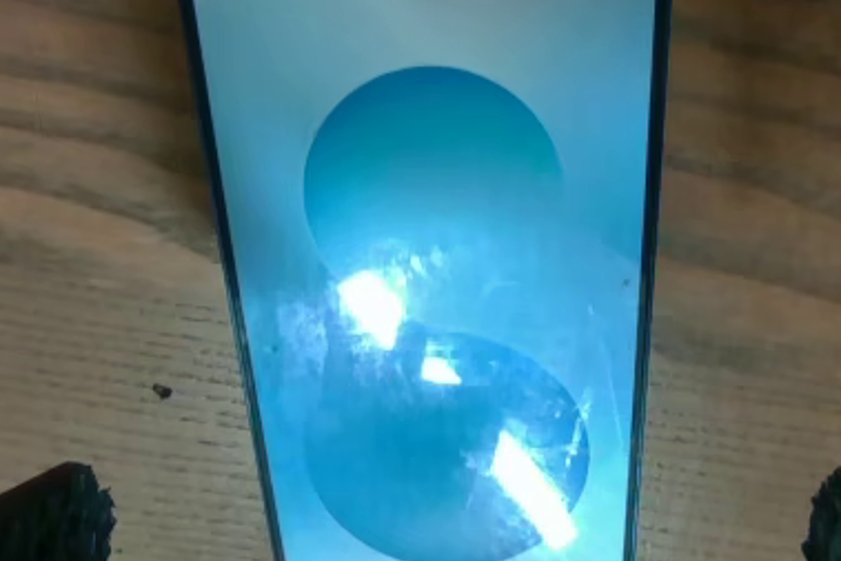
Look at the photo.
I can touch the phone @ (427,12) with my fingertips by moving 0.5 cm left, 5.7 cm up and 4.4 cm forward.
